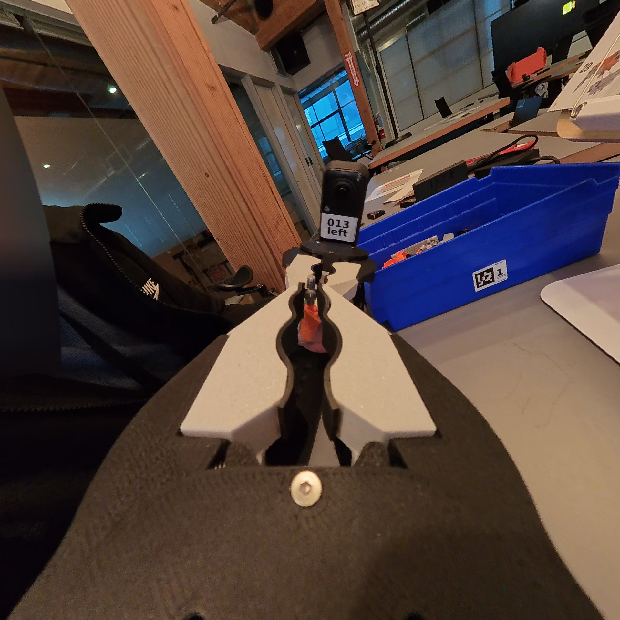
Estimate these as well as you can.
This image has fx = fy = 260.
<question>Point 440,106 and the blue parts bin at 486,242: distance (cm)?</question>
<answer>Straight line: 500.2 centimeters.</answer>
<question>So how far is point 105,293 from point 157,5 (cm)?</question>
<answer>~62.6 centimeters</answer>
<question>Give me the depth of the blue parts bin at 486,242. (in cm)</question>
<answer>The depth is 29.9 centimeters.</answer>
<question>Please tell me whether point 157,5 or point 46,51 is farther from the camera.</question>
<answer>Point 46,51, by depth.</answer>
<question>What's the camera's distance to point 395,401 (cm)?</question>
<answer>Maybe 7.1 centimeters.</answer>
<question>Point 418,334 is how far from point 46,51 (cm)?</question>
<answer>The distance is about 298.1 centimeters.</answer>
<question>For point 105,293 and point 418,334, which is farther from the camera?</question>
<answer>Probably point 418,334.</answer>
